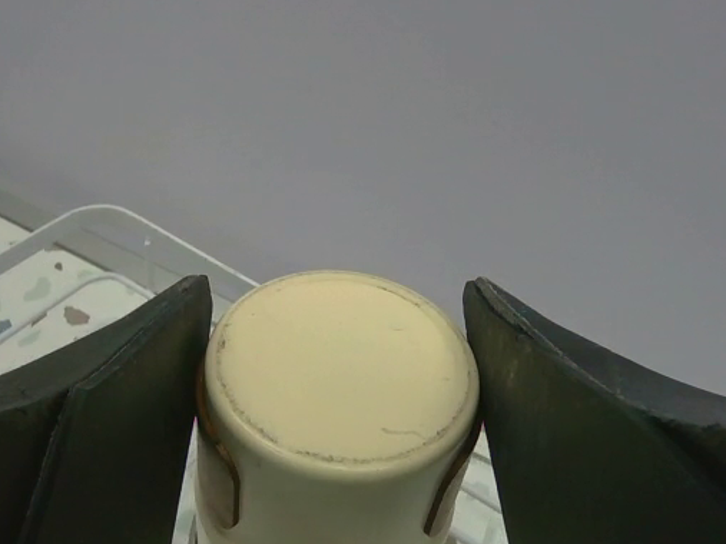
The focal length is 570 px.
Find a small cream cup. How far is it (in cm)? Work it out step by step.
Position in the image: (340, 374)
Edge pixels: (199, 415), (476, 415)
Size in pixels = 476 - 199 = 277 px
Actual size ≈ 5.7 cm
Distance = focal length * actual size / size in pixels = 570 * 5.7 / 277 = 11.7 cm
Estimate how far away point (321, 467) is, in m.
0.103
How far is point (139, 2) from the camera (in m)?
0.293
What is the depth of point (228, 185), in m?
0.339
